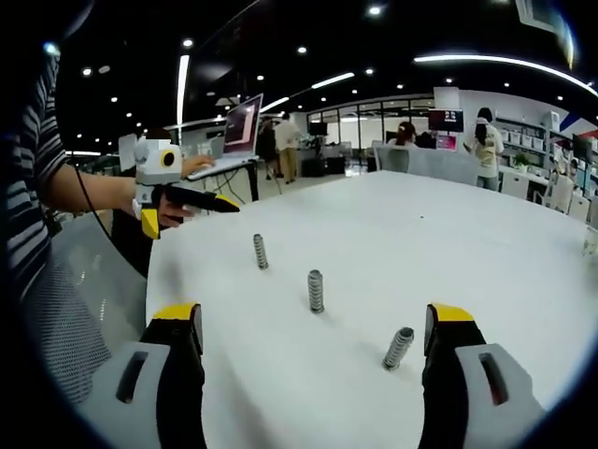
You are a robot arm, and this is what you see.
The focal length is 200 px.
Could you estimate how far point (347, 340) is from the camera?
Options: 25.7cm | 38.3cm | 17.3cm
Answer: 17.3cm
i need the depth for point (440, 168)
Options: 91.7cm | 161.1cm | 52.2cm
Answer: 91.7cm
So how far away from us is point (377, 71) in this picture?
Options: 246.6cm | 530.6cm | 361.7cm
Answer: 361.7cm
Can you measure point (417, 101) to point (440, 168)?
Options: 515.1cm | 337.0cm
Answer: 515.1cm
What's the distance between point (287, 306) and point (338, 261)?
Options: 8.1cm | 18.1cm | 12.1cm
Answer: 12.1cm
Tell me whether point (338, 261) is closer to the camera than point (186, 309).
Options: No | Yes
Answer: No
